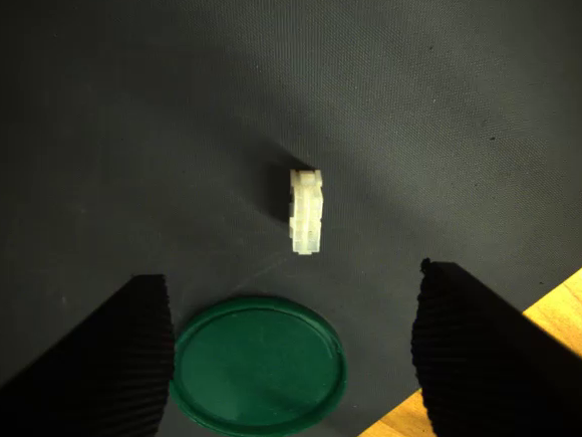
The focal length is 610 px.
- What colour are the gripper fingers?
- The gripper fingers are black.
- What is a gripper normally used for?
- Grasping and holding objects.
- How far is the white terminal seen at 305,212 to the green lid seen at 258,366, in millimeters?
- 77mm
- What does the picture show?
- A small whitish plastic connector-like piece and a green oval lid-like object lie on a dark mat, with two black gripper fingers at the edges and a bit of wood at the lower right.
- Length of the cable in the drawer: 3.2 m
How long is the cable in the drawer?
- The cable in the drawer is 3.2 m long.
